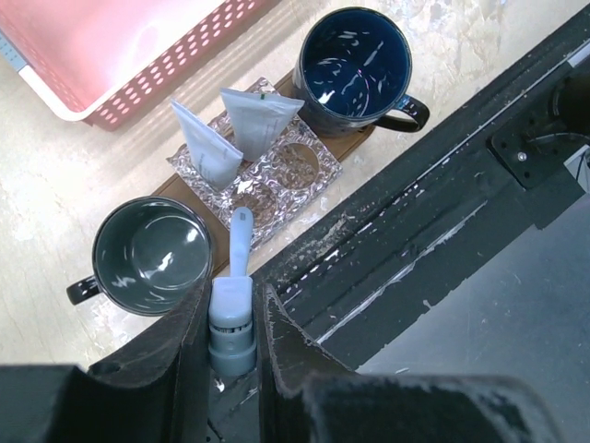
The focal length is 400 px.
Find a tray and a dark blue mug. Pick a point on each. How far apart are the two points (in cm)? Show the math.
Tray: at (98, 53), depth ≈ 41.0 cm
Dark blue mug: at (353, 69), depth ≈ 38.2 cm
Offset in the image plane ≈ 25.9 cm
Depth offset = 41.0 - 38.2 = 2.8 cm
Total distance = √(offset in the image plane² + depth offset²) = √(25.9² + 2.8²) = 26.1 cm
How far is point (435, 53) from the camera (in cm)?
42.7
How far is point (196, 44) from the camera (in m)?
0.382
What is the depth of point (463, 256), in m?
0.417
